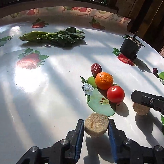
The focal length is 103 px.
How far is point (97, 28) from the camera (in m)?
0.398
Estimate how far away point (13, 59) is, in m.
0.171
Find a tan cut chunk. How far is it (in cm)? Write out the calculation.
Location: (95, 125)
Edge pixels: (92, 137), (99, 113)
Apparent size = sqrt((99 - 92)**2 + (137 - 113)**2) = 25 px
True size ~ 2.8 cm
Distance from the camera = focal length * true size / apparent size = 103 * 2.8 / 25 = 11.5 cm
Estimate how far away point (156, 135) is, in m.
0.166
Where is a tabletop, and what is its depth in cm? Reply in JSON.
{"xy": [30, 99], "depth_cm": 13.7}
